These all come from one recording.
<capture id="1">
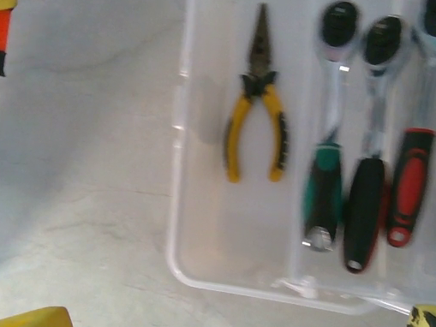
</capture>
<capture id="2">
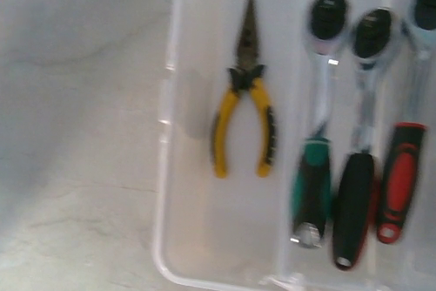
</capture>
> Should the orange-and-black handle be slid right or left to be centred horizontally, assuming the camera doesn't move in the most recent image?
Left.
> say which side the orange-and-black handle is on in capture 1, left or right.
Right.
